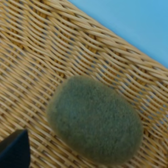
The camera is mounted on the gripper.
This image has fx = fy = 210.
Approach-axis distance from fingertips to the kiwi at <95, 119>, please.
30 millimeters
